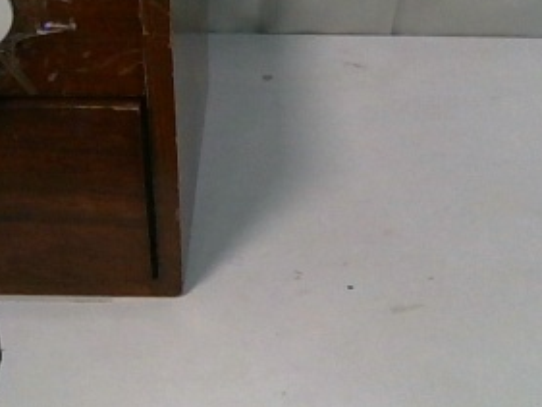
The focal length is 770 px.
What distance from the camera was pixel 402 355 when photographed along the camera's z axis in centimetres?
37.4

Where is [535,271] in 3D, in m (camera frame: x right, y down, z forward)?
(0.144, 0.036, 0.430)

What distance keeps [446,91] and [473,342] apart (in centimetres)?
26.4

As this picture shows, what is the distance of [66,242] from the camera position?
0.371 metres

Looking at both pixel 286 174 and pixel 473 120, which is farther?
pixel 473 120

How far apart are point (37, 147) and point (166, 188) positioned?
0.201 ft

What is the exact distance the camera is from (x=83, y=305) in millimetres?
392

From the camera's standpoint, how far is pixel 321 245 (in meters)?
0.442

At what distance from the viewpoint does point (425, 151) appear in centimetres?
52.7

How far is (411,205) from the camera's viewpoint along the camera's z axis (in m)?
0.477

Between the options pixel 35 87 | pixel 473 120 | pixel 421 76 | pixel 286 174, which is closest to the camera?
pixel 35 87

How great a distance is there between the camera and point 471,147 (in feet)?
1.750

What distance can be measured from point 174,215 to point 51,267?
0.229 ft

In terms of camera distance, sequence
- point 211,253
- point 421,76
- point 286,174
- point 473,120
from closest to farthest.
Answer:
1. point 211,253
2. point 286,174
3. point 473,120
4. point 421,76

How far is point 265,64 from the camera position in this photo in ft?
2.053

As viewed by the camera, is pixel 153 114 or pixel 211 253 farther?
pixel 211 253

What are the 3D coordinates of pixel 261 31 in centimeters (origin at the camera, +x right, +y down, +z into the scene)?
(-0.9, -15.1, 66.6)

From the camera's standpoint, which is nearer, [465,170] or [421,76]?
[465,170]

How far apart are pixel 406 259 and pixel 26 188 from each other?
20.9 cm

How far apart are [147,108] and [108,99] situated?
17 mm

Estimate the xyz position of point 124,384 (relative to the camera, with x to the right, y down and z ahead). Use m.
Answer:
(-0.067, 0.082, 0.352)

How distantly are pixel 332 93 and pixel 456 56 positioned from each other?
0.421ft

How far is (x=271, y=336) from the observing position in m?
0.381
